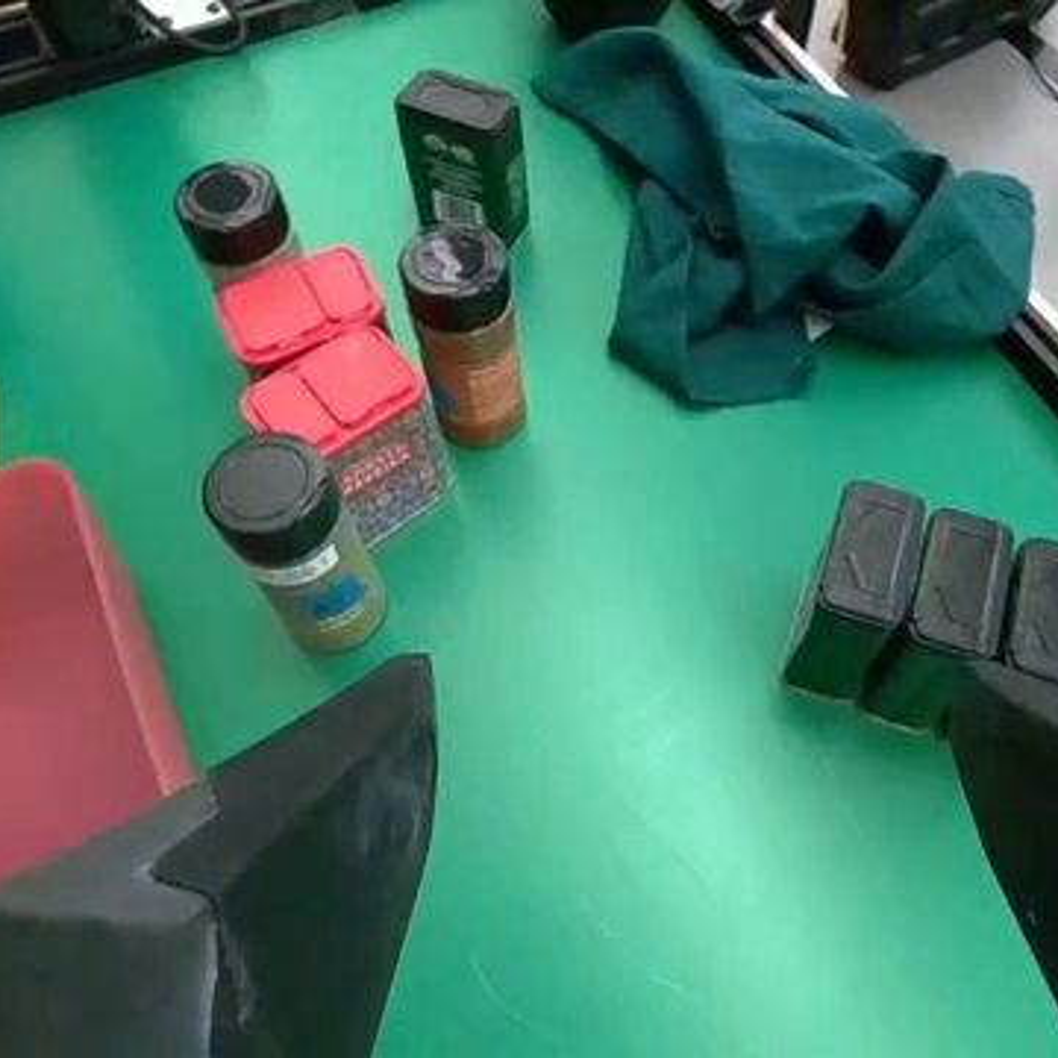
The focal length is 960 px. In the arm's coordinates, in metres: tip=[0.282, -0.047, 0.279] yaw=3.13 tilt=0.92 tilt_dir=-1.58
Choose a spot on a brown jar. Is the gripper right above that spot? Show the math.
Brown jar: pixel (459, 289)
Spot straight below the gripper: (647, 999)
Error right in the image ~ -0.072 m
Error up in the image ~ 0.242 m
Image right, in the arm's axes = (cos(yaw), sin(yaw)) = (cos(3.13), sin(3.13)) = (-1.000, 0.012)
Image up, in the arm's axes = (-sin(yaw), cos(yaw)) = (-0.012, -1.000)
Move = error right * image right + error up * image up = -0.072 * (-1.000, 0.012) + 0.242 * (-0.012, -1.000) = (0.069, -0.243) m
New position = tip + move = (0.282, -0.047) + (0.069, -0.243) = (0.351, -0.290) m
Distance to move = sqrt(0.069**2 + (-0.243)**2) = 0.253 m
Lined up (within 0.02 m)? 0.253 >= 0.02, so no
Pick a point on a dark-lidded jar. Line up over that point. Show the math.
Dark-lidded jar: pixel (268, 489)
Spot straight below the gripper: (647, 999)
Error right in the image ~ -0.131 m
Error up in the image ~ 0.147 m
Image right, in the arm's axes = (cos(yaw), sin(yaw)) = (cos(3.13), sin(3.13)) = (-1.000, 0.012)
Image up, in the arm's axes = (-sin(yaw), cos(yaw)) = (-0.012, -1.000)
Move = error right * image right + error up * image up = -0.131 * (-1.000, 0.012) + 0.147 * (-0.012, -1.000) = (0.129, -0.149) m
New position = tip + move = (0.282, -0.047) + (0.129, -0.149) = (0.411, -0.196) m
Distance to move = sqrt(0.129**2 + (-0.149)**2) = 0.197 m
Already lined up (within 0.02 m)? 0.197 >= 0.02, so no
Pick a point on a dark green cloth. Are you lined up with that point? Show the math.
Dark green cloth: pixel (806, 216)
Spot straight below the gripper: (647, 999)
Error right in the image ~ 0.082 m
Error up in the image ~ 0.334 m
Image right, in the arm's axes = (cos(yaw), sin(yaw)) = (cos(3.13), sin(3.13)) = (-1.000, 0.012)
Image up, in the arm's axes = (-sin(yaw), cos(yaw)) = (-0.012, -1.000)
Move = error right * image right + error up * image up = 0.082 * (-1.000, 0.012) + 0.334 * (-0.012, -1.000) = (-0.086, -0.333) m
New position = tip + move = (0.282, -0.047) + (-0.086, -0.333) = (0.196, -0.380) m
Distance to move = sqrt((-0.086)**2 + (-0.333)**2) = 0.344 m
Lined up (within 0.02 m)? 0.344 >= 0.02, so no
